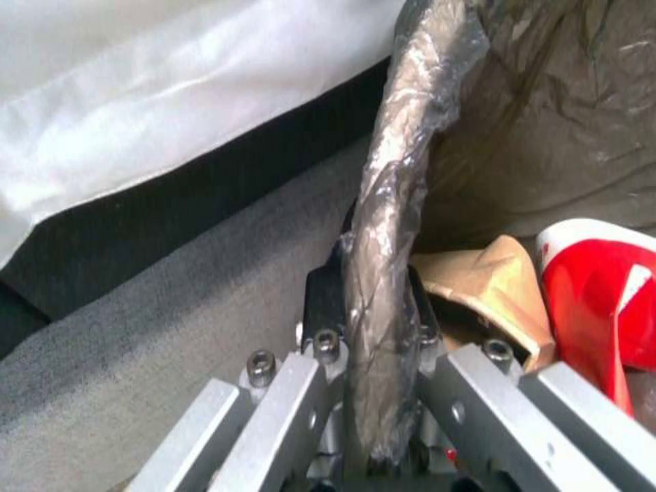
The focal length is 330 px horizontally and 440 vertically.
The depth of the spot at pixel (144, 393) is 324 millimeters.
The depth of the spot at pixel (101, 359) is 292 millimeters.
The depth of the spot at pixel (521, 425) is 67 millimeters.
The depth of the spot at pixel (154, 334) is 313 millimeters.
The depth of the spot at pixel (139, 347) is 309 millimeters.
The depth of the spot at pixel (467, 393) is 79 millimeters.
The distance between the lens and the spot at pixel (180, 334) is 327 millimeters.
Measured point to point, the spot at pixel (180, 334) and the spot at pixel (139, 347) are 36 millimeters apart.
